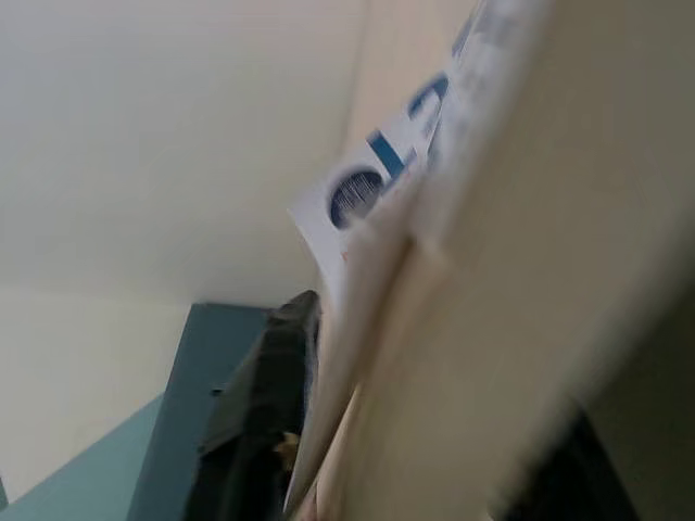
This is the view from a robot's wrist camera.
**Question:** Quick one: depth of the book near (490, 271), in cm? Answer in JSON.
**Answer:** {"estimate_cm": 8.6}

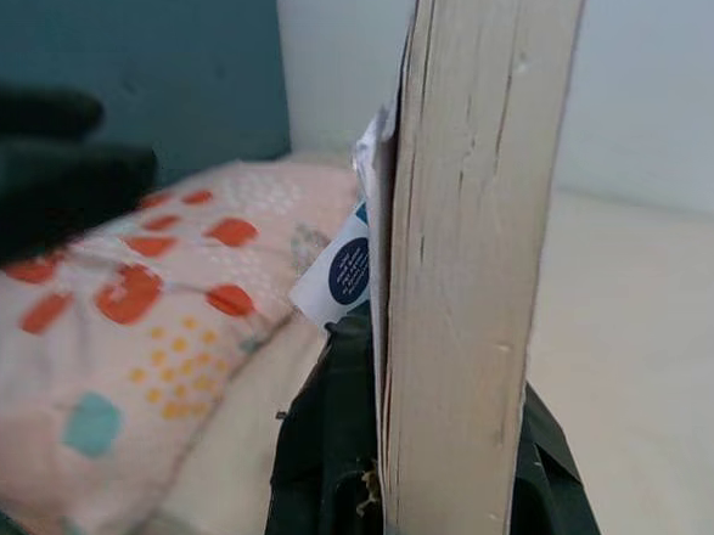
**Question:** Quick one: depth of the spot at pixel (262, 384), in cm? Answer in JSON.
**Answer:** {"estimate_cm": 59.9}

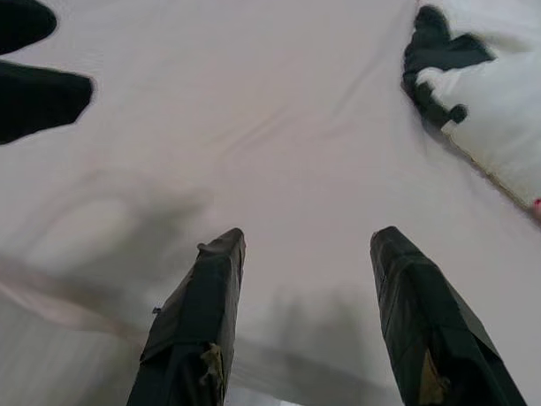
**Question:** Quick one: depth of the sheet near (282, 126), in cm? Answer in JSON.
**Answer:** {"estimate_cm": 39.8}

